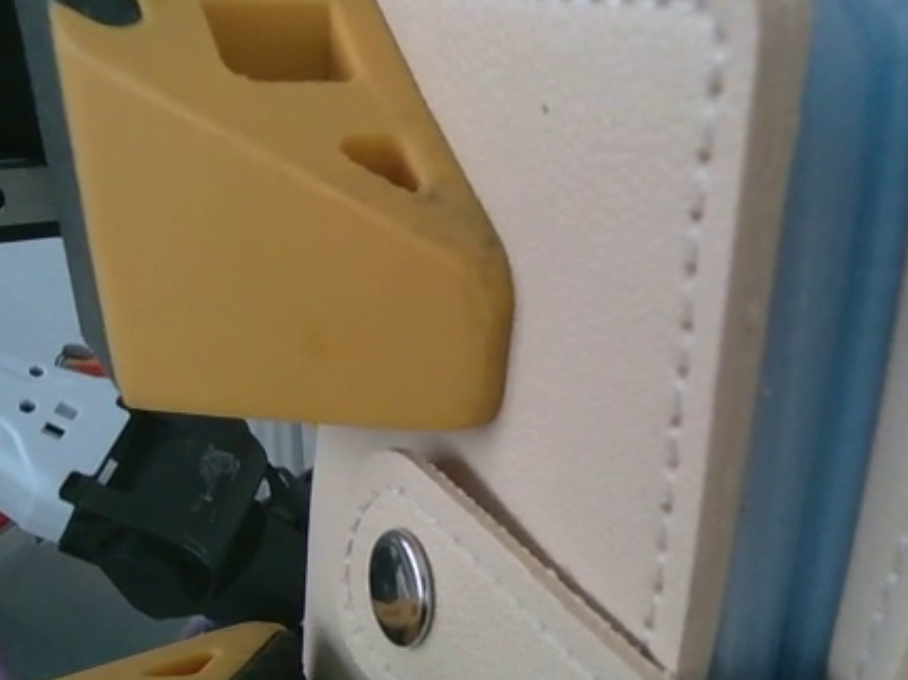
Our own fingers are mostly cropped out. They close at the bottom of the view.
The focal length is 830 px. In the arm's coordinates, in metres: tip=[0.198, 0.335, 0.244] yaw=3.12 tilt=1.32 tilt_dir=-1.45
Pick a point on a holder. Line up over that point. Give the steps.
Holder: at (582, 215)
Where the gripper would land: (567, 662)
Gap right in the picture: about 0.028 m
Gap up in the picture: about 0.000 m
Picture right, in the arm's axes = (cos(yaw), sin(yaw)) = (cos(3.12), sin(3.12)) = (-1.000, 0.022)
Picture up, in the arm's axes = (-sin(yaw), cos(yaw)) = (-0.022, -1.000)
Move = gap right * picture right + gap up * picture up = 0.028 * (-1.000, 0.022) + 0.000 * (-0.022, -1.000) = (-0.028, 0.001) m
Target = tip + move = (0.198, 0.335) + (-0.028, 0.001) = (0.170, 0.336) m
Length of the move = sqrt((-0.028)^2 + 0.001^2) = 0.028 m
Already lined up (within 0.02 m)? 0.028 >= 0.02, so no
